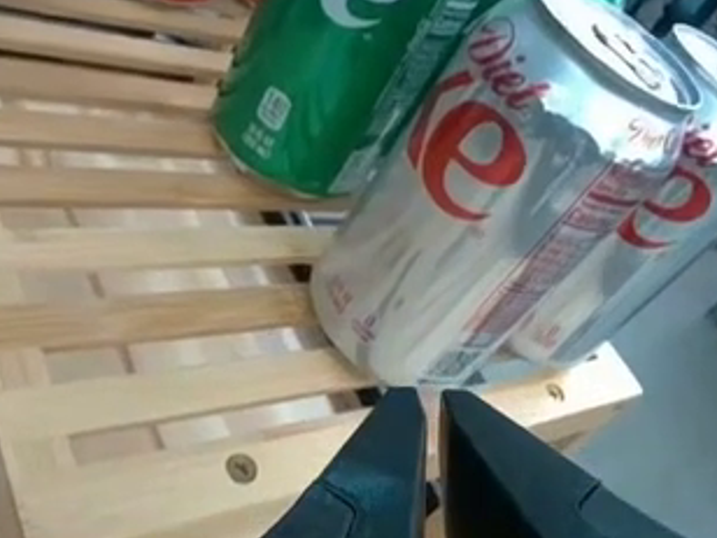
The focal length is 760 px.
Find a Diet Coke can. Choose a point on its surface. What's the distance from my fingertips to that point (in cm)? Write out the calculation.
Where the fingertips would meet: pixel (447, 427), depth ≈ 10.9 cm
Diet Coke can: pixel (536, 145), depth ≈ 18.2 cm
Ahead = object depth - fingertip depth = 18.2 - 10.9 = 7.3 cm
Right of the fingertips ≈ 2.8 cm
Down from the fingertips ≈ -5.5 cm
Total distance = sqrt(ahead^2 + right^2 + down^2) = sqrt(7.3^2 + 2.8^2 + (-5.5)^2) = 9.6 cm
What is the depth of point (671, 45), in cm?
23.3
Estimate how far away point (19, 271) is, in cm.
20.8
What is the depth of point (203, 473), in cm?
19.4
